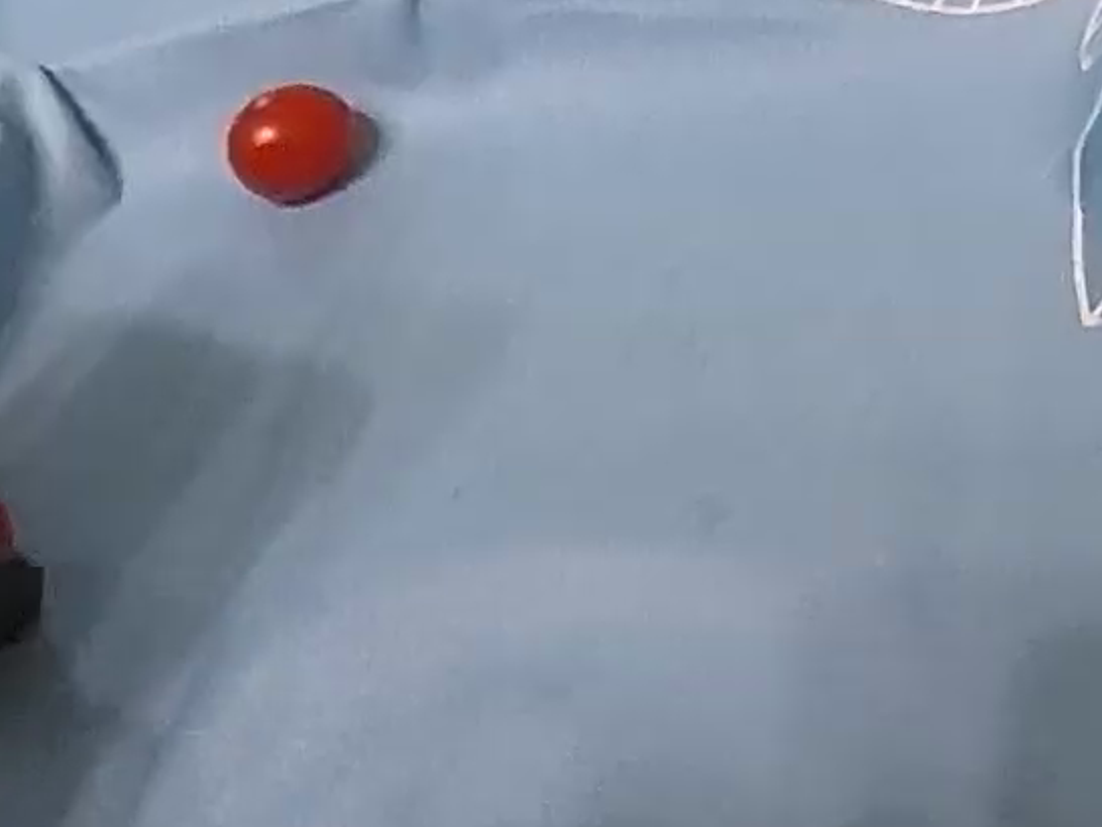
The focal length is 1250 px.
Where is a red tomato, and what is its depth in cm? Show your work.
Pixel: (291, 140)
Edges: (227, 144), (360, 144)
Apparent size = 360 − 227 = 133 px
Actual size ≈ 2.9 cm
Distance = focal length × actual size ÷ apparent size = 1250 × 2.9 ÷ 133 = 27.3 cm
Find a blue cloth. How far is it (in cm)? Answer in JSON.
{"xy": [985, 358], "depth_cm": 18.9}
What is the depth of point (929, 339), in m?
0.194
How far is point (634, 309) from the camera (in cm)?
21.9
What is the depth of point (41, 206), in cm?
28.5
